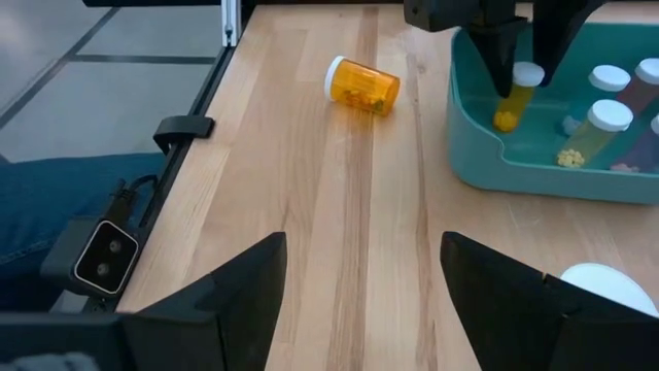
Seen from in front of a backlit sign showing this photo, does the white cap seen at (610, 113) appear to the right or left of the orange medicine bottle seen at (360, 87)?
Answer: right
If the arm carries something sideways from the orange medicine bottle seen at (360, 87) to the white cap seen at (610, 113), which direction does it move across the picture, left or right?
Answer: right
